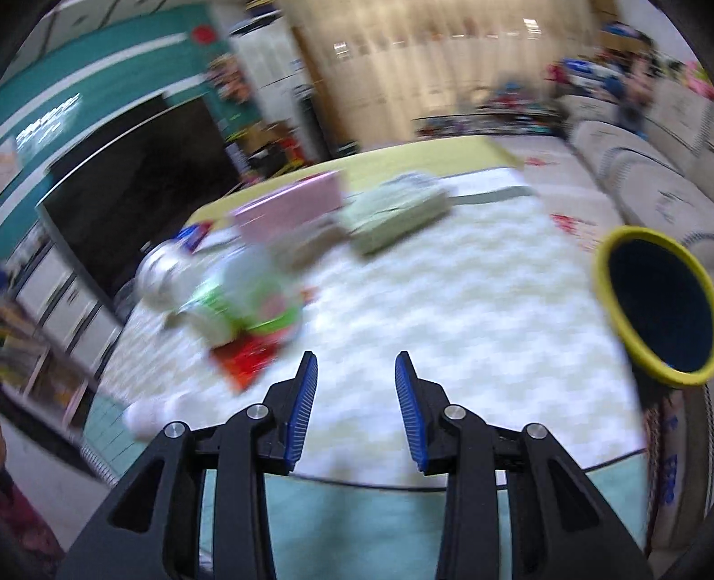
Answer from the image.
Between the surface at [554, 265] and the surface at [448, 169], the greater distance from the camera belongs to the surface at [448, 169].
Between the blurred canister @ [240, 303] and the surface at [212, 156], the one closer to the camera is the blurred canister @ [240, 303].
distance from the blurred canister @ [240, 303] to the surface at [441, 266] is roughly 17 cm
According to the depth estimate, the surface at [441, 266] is 24 cm from the camera.
